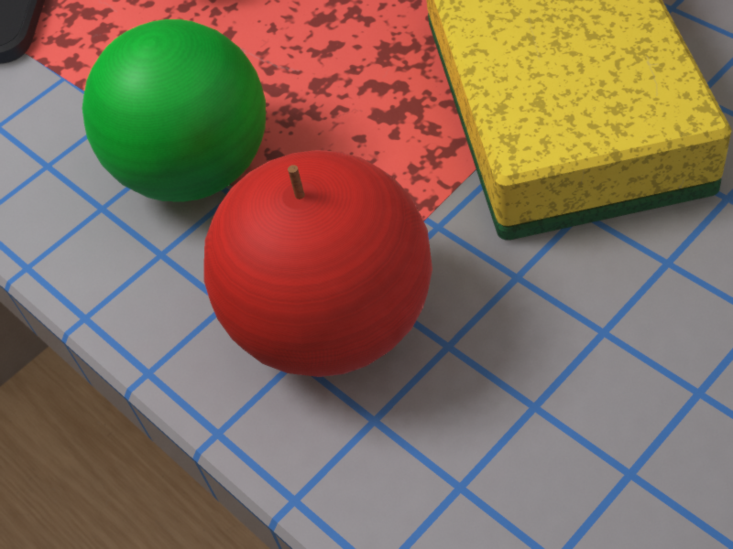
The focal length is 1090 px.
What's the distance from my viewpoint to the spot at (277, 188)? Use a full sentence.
Relative to the camera, the spot at (277, 188) sits at a depth of 28.0cm.
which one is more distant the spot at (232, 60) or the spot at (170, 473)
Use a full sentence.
From the camera's viewpoint, the farther of the spot at (232, 60) and the spot at (170, 473) is the spot at (170, 473).
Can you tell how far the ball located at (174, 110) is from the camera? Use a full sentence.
The range from the camera to the ball located at (174, 110) is 31.5cm.
